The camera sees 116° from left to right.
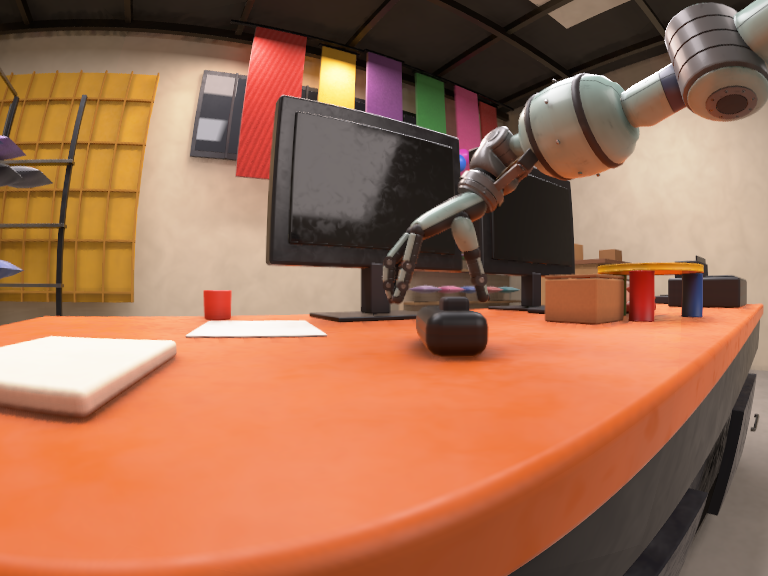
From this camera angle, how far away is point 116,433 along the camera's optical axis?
0.146 m

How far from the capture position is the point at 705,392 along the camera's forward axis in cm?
31.2

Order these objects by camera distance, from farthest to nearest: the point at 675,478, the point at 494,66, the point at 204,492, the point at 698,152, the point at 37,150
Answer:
the point at 494,66, the point at 698,152, the point at 37,150, the point at 675,478, the point at 204,492

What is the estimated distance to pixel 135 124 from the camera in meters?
3.212

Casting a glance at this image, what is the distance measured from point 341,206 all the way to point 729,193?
16.324 ft

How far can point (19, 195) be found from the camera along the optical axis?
8.371 ft

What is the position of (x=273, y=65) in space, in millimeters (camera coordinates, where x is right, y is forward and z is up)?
(-1269, 3718, 2555)

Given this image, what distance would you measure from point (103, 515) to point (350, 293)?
479.8cm

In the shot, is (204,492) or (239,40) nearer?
(204,492)

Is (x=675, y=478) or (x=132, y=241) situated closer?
(x=675, y=478)

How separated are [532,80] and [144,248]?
5.979 m

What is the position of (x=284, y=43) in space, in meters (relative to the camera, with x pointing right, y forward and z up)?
(-1.186, 3.769, 2.914)

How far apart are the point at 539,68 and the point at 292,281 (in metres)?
4.749

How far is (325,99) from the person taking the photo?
13.674 ft

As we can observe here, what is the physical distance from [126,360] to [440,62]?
5840 millimetres

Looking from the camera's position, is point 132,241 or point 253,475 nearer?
point 253,475

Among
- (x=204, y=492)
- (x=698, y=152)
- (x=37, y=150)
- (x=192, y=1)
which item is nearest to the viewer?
(x=204, y=492)

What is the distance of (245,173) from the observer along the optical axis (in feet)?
11.862

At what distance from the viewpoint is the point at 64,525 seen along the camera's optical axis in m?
0.069

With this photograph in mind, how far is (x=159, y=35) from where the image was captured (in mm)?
3452

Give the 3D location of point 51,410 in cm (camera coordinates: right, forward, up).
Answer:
(-18.3, 14.4, -6.7)

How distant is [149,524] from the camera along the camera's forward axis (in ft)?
0.276

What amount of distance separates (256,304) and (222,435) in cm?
431.0
